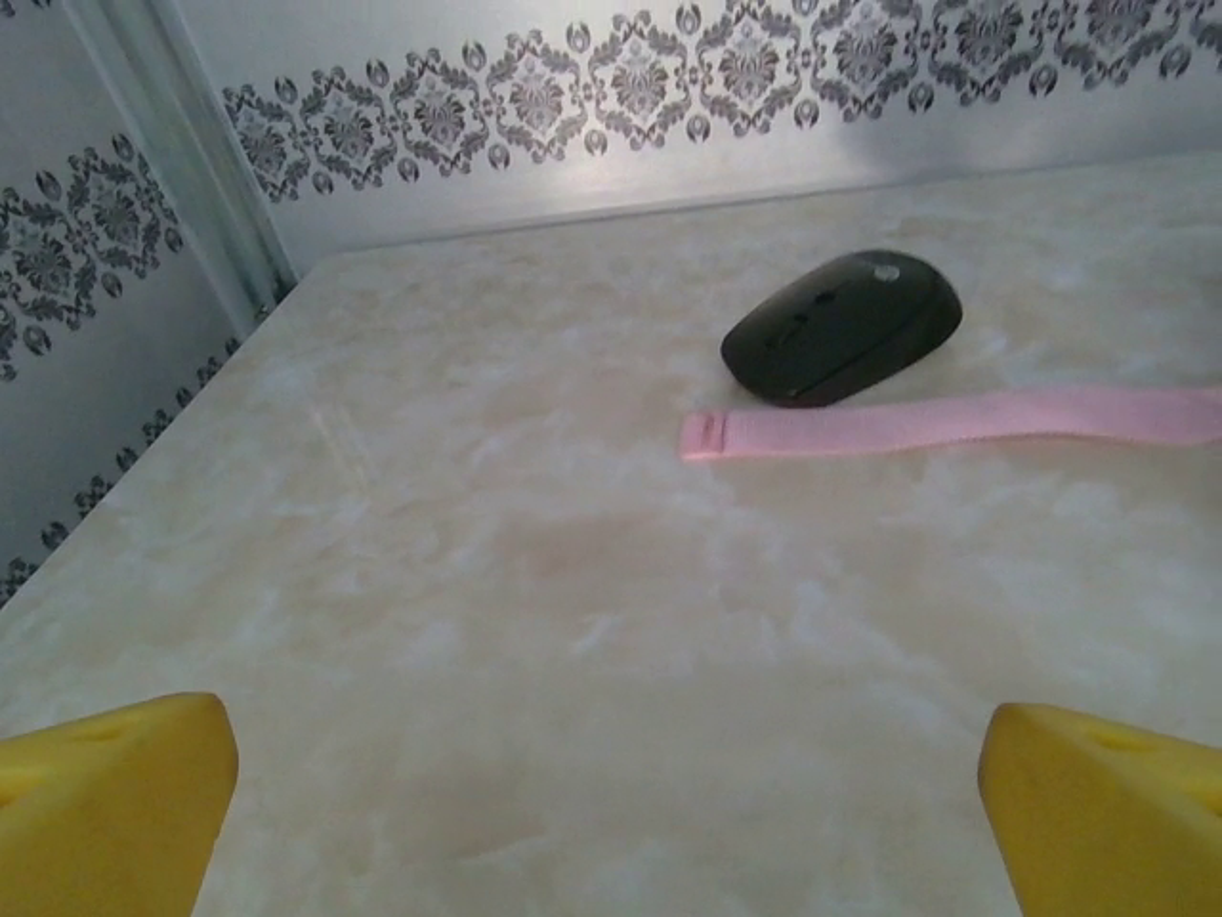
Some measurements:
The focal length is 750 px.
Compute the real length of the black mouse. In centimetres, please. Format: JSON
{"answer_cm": 8.9}

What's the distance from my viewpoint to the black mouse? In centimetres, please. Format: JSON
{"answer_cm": 27.7}

